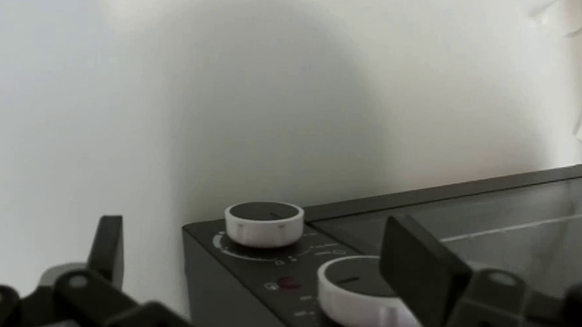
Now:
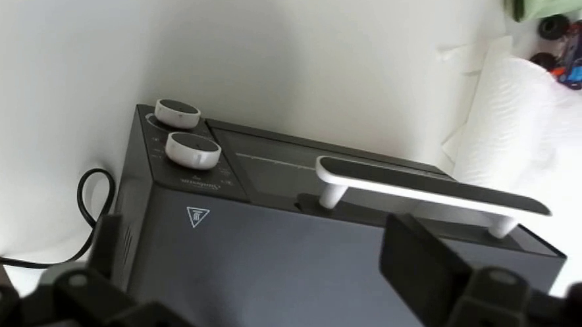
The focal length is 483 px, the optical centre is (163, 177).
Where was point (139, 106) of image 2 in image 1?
[189, 228]
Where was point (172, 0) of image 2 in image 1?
[179, 60]
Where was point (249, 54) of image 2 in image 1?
[306, 100]
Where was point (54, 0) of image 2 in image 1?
[6, 115]
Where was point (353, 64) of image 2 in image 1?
[439, 68]
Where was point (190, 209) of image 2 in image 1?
out of view
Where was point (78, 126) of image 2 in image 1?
hidden
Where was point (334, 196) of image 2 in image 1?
out of view
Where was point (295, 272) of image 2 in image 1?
out of view
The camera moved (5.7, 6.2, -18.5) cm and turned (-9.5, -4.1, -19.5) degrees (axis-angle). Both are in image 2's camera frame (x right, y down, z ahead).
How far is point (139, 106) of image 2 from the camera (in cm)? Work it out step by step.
Match in image 1: (189, 228)
Lens distortion: small
With the camera's turn undone = (189, 228) rotated by (9.5, 4.1, 19.5) degrees = (218, 161)
Parallax in x = 218 − 139 = 79 px
Pixels from centre = 218 − 163 = 55 px
Depth = (focal length × move right − pixels from centre × move ahead) ÷ parallax = (483 × 5.7 − 55 × (-18.5)) ÷ 79 = (2753.1 − (-1017.5)) ÷ 79 = 3770.6 ÷ 79 = 47.7 cm
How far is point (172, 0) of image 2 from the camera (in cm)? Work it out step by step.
Match in image 1: (179, 60)
Lens distortion: small
With the camera's turn undone = (179, 60) rotated by (9.5, 4.1, 19.5) degrees = (270, -10)
Parallax in x = 270 − 172 = 98 px
Pixels from centre = 270 − 163 = 107 px
Depth = (focal length × move right − pixels from centre × move ahead) ÷ parallax = (483 × 5.7 − 107 × (-18.5)) ÷ 98 = (2753.1 − (-1979.5)) ÷ 98 = 4732.6 ÷ 98 = 48.3 cm
